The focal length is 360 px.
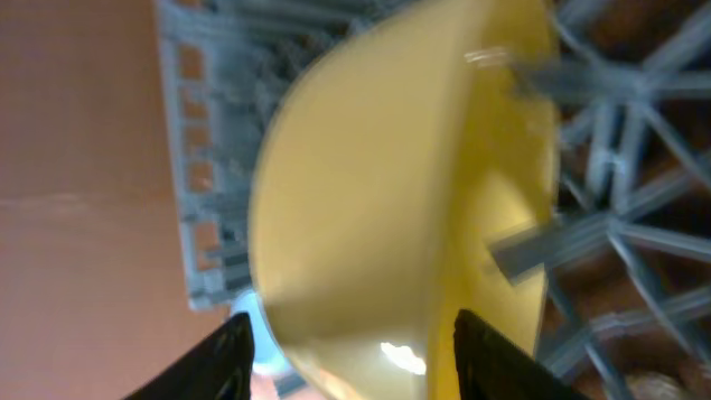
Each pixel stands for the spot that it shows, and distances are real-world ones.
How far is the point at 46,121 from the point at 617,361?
574 mm

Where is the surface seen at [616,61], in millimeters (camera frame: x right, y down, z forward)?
(107, -57, 147)

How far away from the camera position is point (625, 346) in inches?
6.32

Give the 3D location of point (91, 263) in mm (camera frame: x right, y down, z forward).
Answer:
(-340, 82, 464)

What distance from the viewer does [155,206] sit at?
0.489 meters

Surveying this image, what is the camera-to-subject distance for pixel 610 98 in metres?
0.147

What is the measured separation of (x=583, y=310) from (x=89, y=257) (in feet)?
1.761

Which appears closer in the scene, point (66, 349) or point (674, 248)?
point (674, 248)

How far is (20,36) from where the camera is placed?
409 millimetres

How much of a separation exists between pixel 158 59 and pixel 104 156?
0.465 ft

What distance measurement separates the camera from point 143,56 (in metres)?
0.467

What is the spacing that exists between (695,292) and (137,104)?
55.2 cm

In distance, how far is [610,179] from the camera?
0.501 ft

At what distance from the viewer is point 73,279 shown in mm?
458

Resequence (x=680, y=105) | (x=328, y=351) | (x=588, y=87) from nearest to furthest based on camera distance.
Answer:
(x=328, y=351), (x=680, y=105), (x=588, y=87)

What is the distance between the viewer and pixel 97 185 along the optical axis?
1.496ft

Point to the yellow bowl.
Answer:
[389,191]

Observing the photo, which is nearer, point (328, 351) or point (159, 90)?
point (328, 351)
